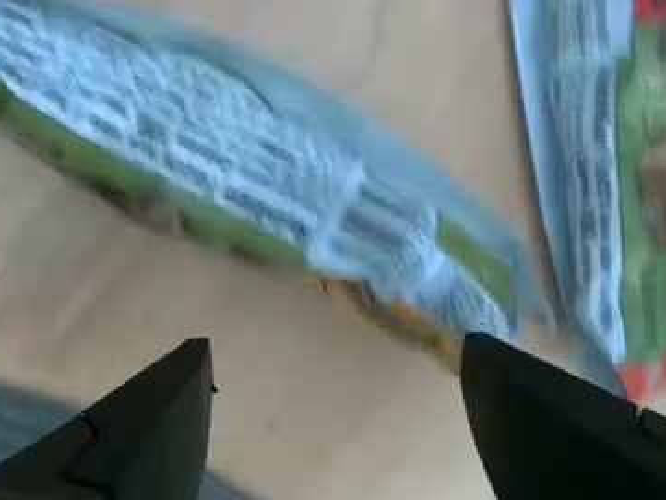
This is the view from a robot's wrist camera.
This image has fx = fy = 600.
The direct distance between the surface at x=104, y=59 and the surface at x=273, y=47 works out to 2 inches.
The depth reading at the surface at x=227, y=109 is 4 inches.
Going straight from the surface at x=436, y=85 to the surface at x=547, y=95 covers 1 inch.
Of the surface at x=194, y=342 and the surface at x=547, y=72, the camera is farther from the surface at x=547, y=72.
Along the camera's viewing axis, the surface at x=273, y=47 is 5 inches out.
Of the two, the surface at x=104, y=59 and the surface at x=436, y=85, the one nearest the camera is the surface at x=104, y=59.
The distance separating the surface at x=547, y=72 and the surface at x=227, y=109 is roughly 3 inches.
